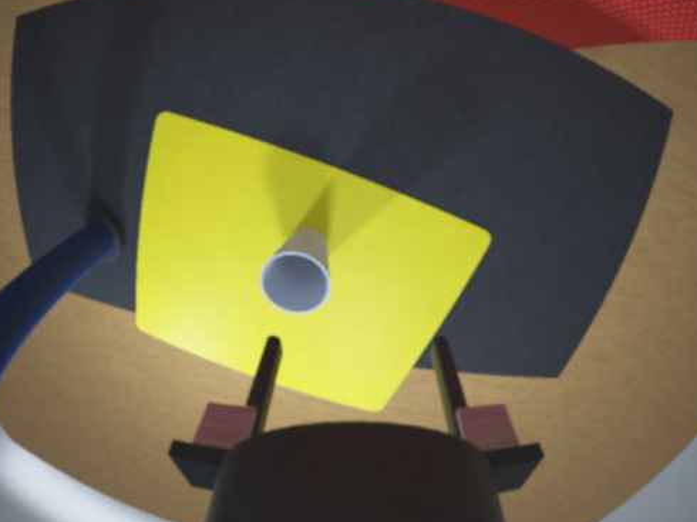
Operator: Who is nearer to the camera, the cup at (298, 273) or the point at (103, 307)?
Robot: The cup at (298, 273) is closer.
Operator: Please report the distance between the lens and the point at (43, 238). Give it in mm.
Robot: The point at (43, 238) sits about 512 mm away.
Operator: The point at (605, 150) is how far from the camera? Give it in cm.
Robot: That's 40.1 cm.
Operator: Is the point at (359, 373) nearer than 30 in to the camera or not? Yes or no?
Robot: Yes.
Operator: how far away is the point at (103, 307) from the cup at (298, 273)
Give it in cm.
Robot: Best guess: 159.9 cm.
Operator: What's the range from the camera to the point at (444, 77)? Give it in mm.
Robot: It's roughly 381 mm from the lens.
